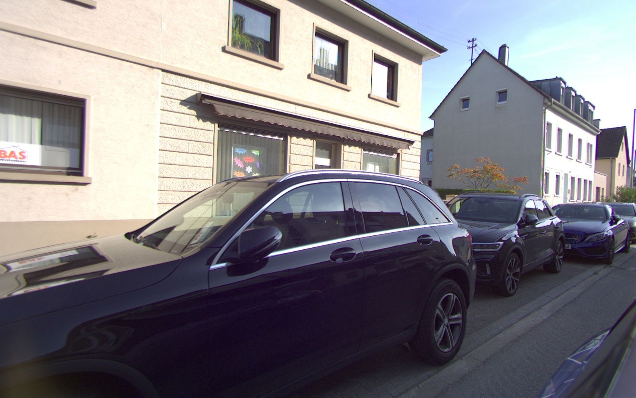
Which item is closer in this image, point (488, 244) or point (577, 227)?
point (488, 244)

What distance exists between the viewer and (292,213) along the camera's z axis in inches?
128

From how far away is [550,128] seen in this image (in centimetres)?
2318

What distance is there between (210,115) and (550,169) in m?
24.2

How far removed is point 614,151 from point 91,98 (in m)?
50.1

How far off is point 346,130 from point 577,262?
662cm

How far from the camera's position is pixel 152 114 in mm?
6853

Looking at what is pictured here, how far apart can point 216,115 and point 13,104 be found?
360cm

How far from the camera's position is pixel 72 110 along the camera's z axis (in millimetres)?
6386

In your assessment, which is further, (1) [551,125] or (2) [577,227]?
(1) [551,125]

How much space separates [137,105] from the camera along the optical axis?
21.9 feet

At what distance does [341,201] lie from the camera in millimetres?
2418

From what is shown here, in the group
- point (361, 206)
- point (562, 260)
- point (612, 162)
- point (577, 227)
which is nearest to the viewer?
point (361, 206)

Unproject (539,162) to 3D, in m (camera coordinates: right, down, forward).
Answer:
(15.07, -2.14, 21.98)

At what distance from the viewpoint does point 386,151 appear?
1174 cm

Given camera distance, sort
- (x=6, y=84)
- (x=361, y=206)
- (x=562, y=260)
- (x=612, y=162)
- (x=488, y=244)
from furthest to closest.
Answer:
(x=612, y=162)
(x=562, y=260)
(x=6, y=84)
(x=488, y=244)
(x=361, y=206)

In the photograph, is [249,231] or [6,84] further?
[6,84]

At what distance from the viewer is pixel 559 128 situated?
23749 mm

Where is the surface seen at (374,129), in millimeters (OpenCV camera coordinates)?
(2066, -2170, 11241)

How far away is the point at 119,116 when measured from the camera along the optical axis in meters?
6.46

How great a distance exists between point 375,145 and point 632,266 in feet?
23.4

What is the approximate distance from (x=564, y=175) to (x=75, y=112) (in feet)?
98.7

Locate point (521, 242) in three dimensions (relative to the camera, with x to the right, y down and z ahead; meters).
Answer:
(3.21, 0.71, 5.08)
